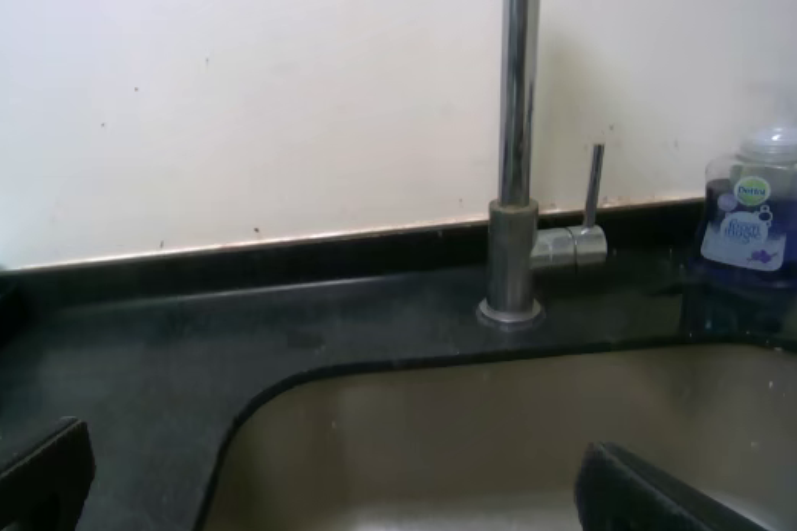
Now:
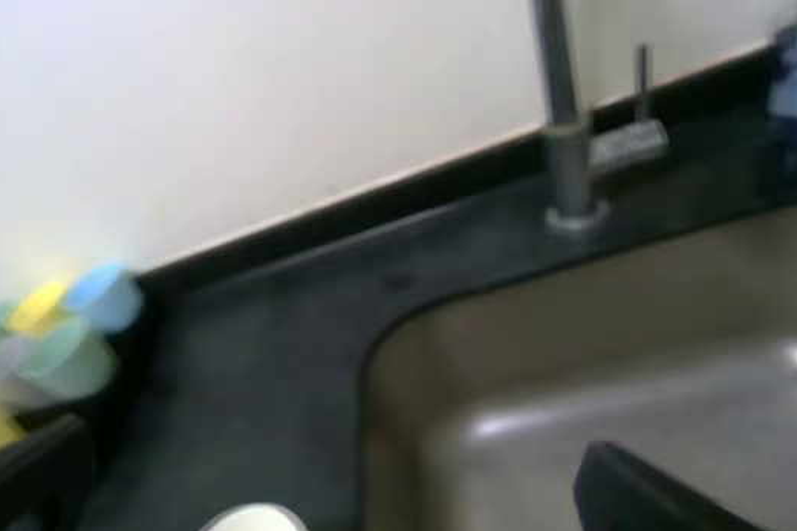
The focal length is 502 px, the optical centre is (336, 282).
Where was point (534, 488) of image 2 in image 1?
out of view
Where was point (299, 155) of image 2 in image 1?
[231, 182]
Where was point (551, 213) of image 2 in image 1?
[483, 303]
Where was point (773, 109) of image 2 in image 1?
[705, 251]
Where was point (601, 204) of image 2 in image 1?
[536, 303]
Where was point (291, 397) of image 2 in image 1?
[135, 444]
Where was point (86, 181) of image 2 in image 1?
out of view
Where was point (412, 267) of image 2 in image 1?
[323, 327]
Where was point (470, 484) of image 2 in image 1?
out of view
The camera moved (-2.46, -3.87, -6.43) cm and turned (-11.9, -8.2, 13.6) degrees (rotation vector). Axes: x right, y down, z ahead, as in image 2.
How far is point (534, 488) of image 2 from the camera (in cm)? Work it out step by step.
Same point in image 1: out of view, so can't triangulate
Depth ≈ 45.4 cm
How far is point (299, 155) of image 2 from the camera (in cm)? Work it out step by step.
Same point in image 1: (231, 182)
Lens distortion: small
Without the rotation = (231, 182) rotated by (11.9, 8.2, -13.6) degrees = (266, 93)
Shift in y = 93 - 155 = -62 px
Pixels from centre = 93 - 282 = -189 px
Depth = (focal length × move down - pixels from centre × move ahead) / shift = (502 × (-3.87) - (-189) × (-6.43)) / (-62) = (-1942.74 - 1215.27) / (-62) = -3158.01 / (-62) = 50.9 cm
